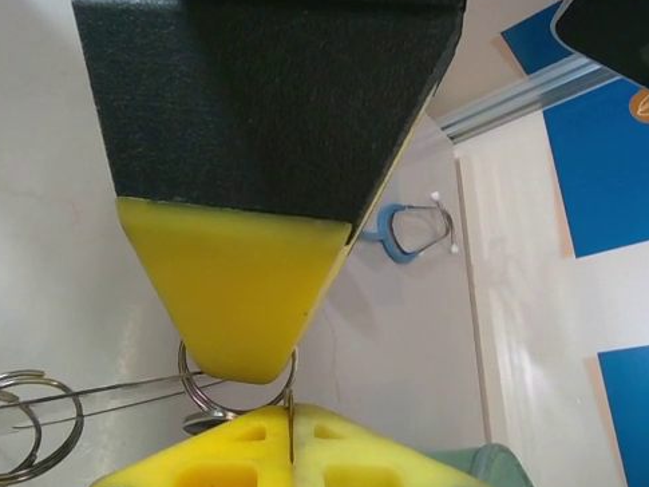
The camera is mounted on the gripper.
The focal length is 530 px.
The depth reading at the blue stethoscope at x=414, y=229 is 63.2 cm.
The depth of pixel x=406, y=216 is 62.6 cm.
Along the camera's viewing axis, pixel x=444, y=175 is 77.3 cm out.
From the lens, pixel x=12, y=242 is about 25.5 cm away.
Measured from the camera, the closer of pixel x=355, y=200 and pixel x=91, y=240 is pixel x=355, y=200.
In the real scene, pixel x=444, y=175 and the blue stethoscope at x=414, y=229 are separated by 17.6 cm, point to point.
